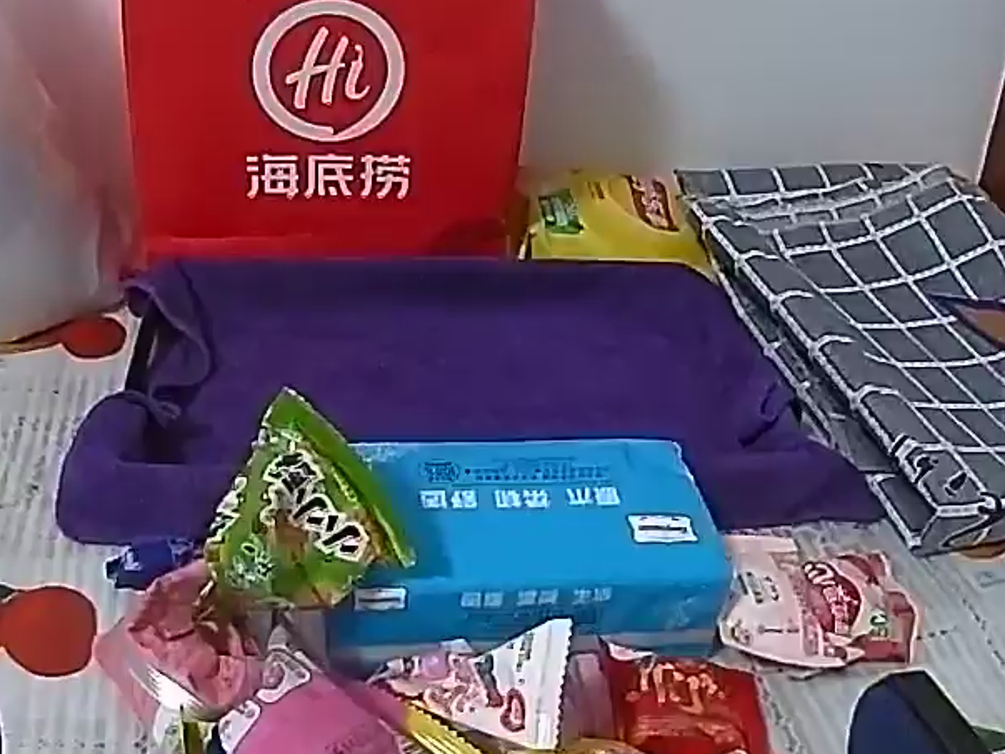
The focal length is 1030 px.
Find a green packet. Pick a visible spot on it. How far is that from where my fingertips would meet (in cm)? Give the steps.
Where the fingertips would meet: pixel (424, 654), depth ≈ 13.1 cm
Green packet: pixel (305, 514), depth ≈ 34.2 cm
Ahead = object depth − fingertip depth = 34.2 − 13.1 = 21.1 cm
Right of the fingertips ≈ -4.0 cm
Down from the fingertips ≈ 0.8 cm
Straight-line distance = √(ahead² + right² + down²) = √(21.1² + (-4.0)² + 0.8²) = 21.5 cm
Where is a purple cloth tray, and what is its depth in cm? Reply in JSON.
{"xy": [447, 381], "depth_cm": 56.7}
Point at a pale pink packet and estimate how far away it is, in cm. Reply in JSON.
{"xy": [822, 606], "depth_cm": 40.9}
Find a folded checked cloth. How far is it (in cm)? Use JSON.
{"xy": [930, 331], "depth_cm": 60.7}
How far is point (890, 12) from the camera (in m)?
0.70
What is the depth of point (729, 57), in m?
0.71
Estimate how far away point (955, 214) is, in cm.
66.1
